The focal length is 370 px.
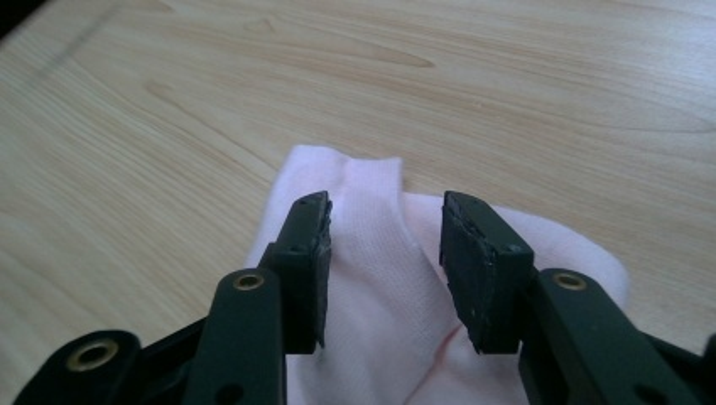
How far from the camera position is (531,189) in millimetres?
121

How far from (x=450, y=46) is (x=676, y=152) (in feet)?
0.298

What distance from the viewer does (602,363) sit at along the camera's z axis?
5.0cm

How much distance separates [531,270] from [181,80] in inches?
7.68

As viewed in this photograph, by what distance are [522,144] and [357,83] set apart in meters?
0.074

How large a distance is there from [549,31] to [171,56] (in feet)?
0.637

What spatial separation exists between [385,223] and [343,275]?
1.8cm

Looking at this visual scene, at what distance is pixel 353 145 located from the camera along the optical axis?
14.7 cm

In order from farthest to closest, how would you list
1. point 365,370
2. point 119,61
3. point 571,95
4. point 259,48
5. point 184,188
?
point 119,61 > point 259,48 > point 184,188 > point 571,95 > point 365,370

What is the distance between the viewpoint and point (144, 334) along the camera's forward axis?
0.132 m

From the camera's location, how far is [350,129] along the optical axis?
0.497ft

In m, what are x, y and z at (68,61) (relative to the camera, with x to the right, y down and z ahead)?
(-0.185, -0.090, 0.233)

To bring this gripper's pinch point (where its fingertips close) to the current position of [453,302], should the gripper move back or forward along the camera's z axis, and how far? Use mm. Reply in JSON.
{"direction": "back", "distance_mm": 21}

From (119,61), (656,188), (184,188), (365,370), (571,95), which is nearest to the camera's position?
(365,370)

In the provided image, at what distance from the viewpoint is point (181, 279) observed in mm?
139

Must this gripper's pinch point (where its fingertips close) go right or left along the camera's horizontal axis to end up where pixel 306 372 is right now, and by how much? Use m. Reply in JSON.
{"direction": "left", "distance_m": 0.021}

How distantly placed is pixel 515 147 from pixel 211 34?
17.6cm

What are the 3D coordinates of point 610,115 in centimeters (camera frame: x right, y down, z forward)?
(8.7, -3.0, 12.6)

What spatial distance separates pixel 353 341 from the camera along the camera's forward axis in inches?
3.59

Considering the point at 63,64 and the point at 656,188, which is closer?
the point at 656,188

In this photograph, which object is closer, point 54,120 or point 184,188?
point 184,188

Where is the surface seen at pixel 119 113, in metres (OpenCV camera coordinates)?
(-0.128, -0.047, 0.195)

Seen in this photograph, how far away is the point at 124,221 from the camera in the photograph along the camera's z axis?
0.159 metres

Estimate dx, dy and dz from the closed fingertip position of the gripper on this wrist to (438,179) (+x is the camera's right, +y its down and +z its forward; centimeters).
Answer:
(2.0, -1.5, 1.9)

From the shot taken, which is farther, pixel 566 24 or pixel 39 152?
pixel 39 152

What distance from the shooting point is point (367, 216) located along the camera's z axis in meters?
0.103

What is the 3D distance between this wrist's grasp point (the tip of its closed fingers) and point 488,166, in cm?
4.5
